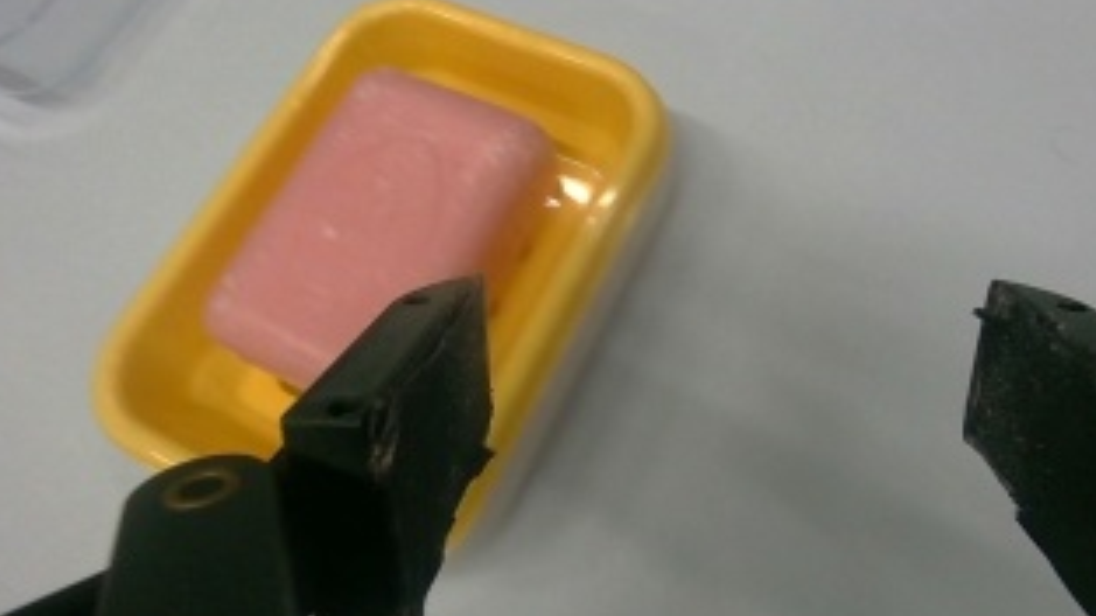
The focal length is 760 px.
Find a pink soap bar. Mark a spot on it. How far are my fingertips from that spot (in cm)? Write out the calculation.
Where the fingertips would meet: at (713, 341), depth ~ 11.2 cm
Pink soap bar: at (411, 201), depth ~ 16.9 cm
Ahead = object depth - fingertip depth = 16.9 - 11.2 = 5.7 cm
Right of the fingertips ~ -6.3 cm
Down from the fingertips ~ -2.8 cm
Straight-line distance = sqrt(ahead**2 + right**2 + down**2) = sqrt(5.7**2 + (-6.3)**2 + (-2.8)**2) = 8.9 cm
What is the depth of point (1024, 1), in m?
0.230
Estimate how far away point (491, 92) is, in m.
0.207
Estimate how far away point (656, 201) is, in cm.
21.2
